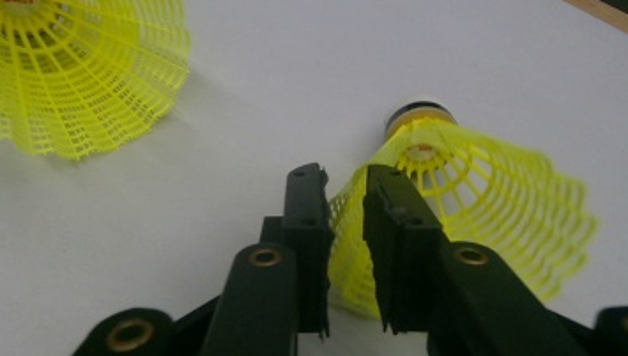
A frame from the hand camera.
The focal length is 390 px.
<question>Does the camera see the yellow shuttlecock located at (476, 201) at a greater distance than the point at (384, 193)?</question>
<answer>yes</answer>
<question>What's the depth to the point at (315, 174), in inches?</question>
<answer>3.6 in</answer>
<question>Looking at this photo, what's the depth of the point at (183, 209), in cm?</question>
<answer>12.4 cm</answer>
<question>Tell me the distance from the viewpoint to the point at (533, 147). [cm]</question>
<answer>17.7 cm</answer>
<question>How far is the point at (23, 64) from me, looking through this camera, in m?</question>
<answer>0.130 m</answer>
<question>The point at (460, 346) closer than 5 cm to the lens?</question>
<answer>no</answer>
